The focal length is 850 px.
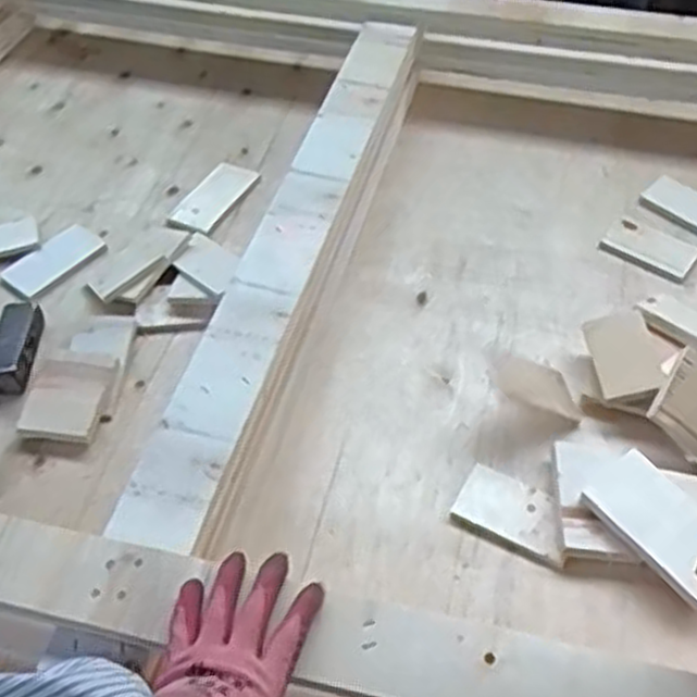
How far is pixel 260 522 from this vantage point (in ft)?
2.571

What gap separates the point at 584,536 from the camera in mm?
733

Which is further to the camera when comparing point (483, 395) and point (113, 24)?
point (113, 24)

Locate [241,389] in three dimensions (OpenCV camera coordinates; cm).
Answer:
(-9.2, 3.6, 74.8)

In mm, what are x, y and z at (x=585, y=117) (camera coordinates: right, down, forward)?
(344, -334, 1210)

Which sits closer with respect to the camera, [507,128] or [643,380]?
[643,380]

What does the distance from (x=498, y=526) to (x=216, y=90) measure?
0.879 meters

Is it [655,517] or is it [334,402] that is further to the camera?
[334,402]

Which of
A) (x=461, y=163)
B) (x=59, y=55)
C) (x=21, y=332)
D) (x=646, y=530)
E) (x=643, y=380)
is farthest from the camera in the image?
(x=59, y=55)

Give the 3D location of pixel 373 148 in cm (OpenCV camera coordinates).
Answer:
(3.0, -23.8, 100.4)

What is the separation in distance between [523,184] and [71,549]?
2.380 feet

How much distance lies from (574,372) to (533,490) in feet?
0.506

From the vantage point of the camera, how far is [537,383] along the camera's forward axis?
0.809 metres

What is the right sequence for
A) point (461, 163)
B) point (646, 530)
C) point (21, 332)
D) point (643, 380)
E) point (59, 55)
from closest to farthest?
point (646, 530)
point (643, 380)
point (21, 332)
point (461, 163)
point (59, 55)

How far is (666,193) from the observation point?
1.045m

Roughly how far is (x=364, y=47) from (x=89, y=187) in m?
0.427

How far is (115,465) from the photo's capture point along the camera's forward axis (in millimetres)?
854

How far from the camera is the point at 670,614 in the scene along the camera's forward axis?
70.5 centimetres

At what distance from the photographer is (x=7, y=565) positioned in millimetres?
637

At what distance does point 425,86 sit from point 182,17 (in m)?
0.462

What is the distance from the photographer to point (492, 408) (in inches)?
33.62

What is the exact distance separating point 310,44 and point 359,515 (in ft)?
2.778

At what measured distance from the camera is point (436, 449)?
831 millimetres
